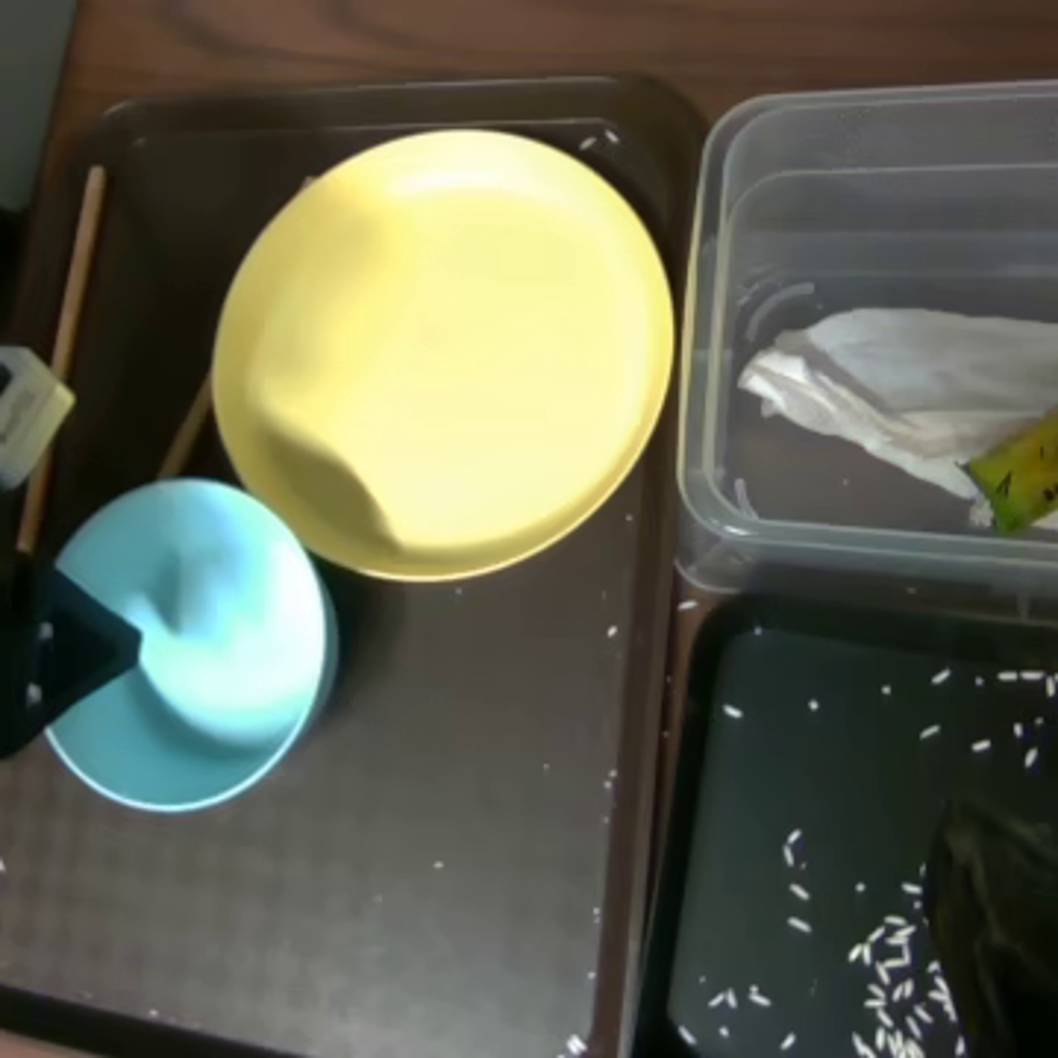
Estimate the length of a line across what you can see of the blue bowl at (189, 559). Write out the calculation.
Real span ≈ 12.0 cm
Opposite edges: (184, 809), (206, 483)
Span in pixels = √((206 - 184)² + (809 - 483)²) = 327 px
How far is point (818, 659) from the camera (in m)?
0.338
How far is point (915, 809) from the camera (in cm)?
32.1
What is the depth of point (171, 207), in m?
0.440
